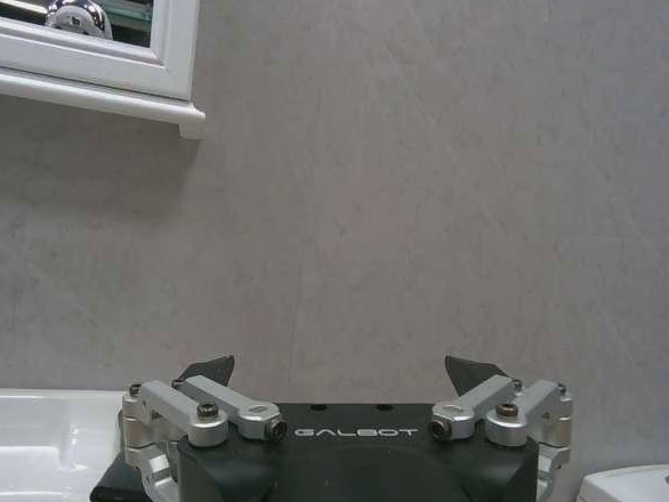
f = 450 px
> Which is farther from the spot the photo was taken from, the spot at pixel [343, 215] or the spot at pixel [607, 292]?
the spot at pixel [607, 292]
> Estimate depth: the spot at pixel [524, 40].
777 mm
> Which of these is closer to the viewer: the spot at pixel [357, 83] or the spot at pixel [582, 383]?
the spot at pixel [357, 83]
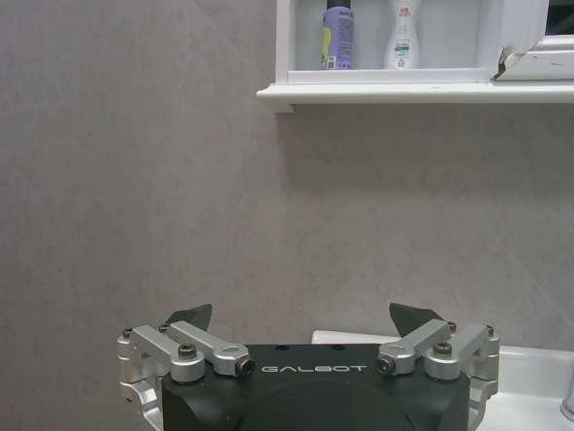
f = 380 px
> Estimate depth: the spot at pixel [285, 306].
671 mm
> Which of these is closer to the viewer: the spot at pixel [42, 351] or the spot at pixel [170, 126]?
the spot at pixel [170, 126]
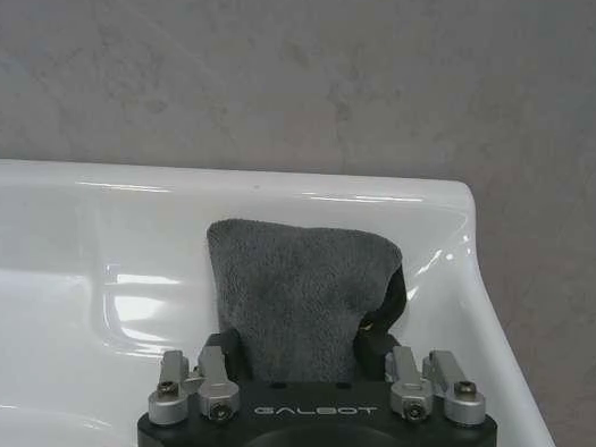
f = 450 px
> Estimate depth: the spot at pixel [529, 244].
317 mm
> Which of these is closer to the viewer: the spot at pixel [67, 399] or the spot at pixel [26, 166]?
the spot at pixel [67, 399]
